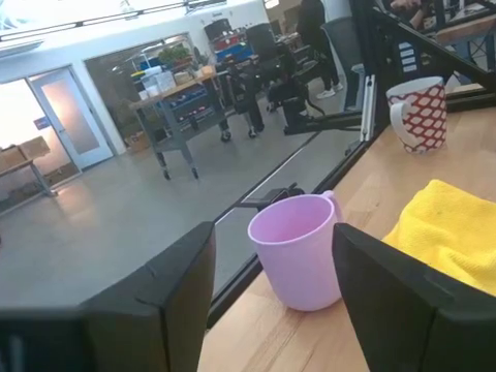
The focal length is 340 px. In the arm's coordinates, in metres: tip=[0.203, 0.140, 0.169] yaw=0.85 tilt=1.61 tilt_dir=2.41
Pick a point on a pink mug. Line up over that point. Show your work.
Pink mug: pixel (290, 228)
Where the gripper would land: below the image
Offset right in the image ≈ -0.004 m
Offset up in the image ≈ 0.238 m
Image right, in the arm's axes = (cos(yaw), sin(yaw)) = (cos(0.85), sin(0.85)) = (0.660, 0.751)
Image up, in the arm's axes = (-sin(yaw), cos(yaw)) = (-0.751, 0.660)
Move = offset right · image right + offset up · image up = -0.004 · (0.660, 0.751) + 0.238 · (-0.751, 0.660) = (-0.181, 0.154) m
New position = tip + move = (0.203, 0.140) + (-0.181, 0.154) = (0.022, 0.294) m
Distance to move = √((-0.181)² + 0.154²) = 0.238 m
Lined up before moving (within 0.02 m)? 0.238 ≥ 0.02, so no
